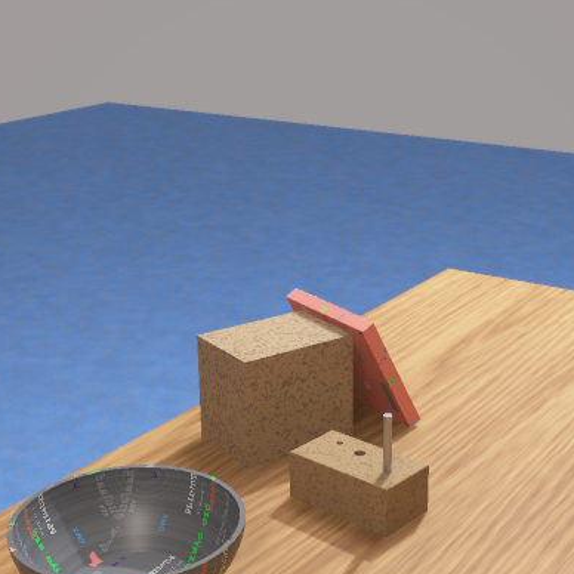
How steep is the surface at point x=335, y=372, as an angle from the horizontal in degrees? 90 deg
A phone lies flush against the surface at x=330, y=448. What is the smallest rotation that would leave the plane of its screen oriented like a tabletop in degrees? 0 deg
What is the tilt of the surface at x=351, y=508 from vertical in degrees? 0 deg
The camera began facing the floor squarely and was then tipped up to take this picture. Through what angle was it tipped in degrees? 72 deg
